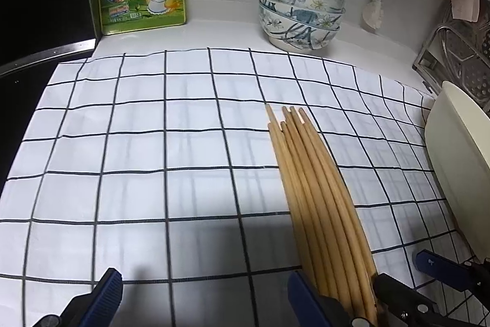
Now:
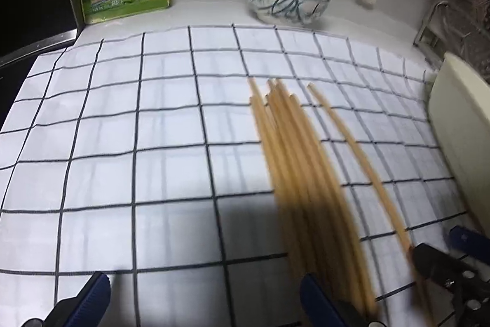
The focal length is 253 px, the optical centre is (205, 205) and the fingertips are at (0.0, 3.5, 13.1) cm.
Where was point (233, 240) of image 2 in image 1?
[256, 254]
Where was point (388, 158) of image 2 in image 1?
[387, 181]
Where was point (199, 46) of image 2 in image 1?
[218, 69]
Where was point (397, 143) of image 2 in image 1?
[395, 168]
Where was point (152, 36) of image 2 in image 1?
[174, 55]
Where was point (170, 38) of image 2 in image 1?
[191, 58]
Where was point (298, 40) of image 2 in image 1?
[309, 67]
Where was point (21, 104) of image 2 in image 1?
[44, 112]
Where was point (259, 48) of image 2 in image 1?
[274, 75]
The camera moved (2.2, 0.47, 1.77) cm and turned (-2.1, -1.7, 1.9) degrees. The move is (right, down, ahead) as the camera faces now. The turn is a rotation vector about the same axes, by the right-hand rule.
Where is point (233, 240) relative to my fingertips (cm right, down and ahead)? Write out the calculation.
In image 1: (256, 254)
Lens distortion: small
With the camera's turn undone = (256, 254) rotated by (2.1, 1.7, -1.9) degrees = (265, 243)
Shift in x = 265 − 233 = 32 px
Pixels from centre = 265 − 205 = 60 px
Depth = (focal length × move right − pixels from centre × move ahead) ÷ shift = (253 × 2.2 − 60 × 1.77) ÷ 32 = (556.6 − 106.2) ÷ 32 = 450.4 ÷ 32 = 14.1 cm
Right of the camera = (x − centre x) × depth ÷ focal length = (233 − 205) × 14.1 ÷ 253 = 1.6 cm
Down from the camera = (y − centre y) × depth ÷ focal length = (240 − 205) × 14.1 ÷ 253 = 2.0 cm
From the fingertips = (right, down, depth) − fingertips = (1.6, 2.0, 14.1) − (0.0, 3.5, 13.1) = (1.6, -1.5, 1.0) cm
If I closed now, would that point be between the fingertips? maybe
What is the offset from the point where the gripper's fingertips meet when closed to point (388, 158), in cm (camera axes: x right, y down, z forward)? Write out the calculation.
In image 1: (387, 181)
Lens distortion: too large to triangulate
Depth by eye ≈ 16.7 cm
Right of the camera ≈ 15.2 cm
Down from the camera ≈ -3.9 cm
From the fingertips = (right, down, depth) − fingertips = (15.2, -3.9, 16.7) − (0.0, 3.5, 13.1) = (15.2, -7.4, 3.6) cm
If I closed now, would that point be between the fingertips? no
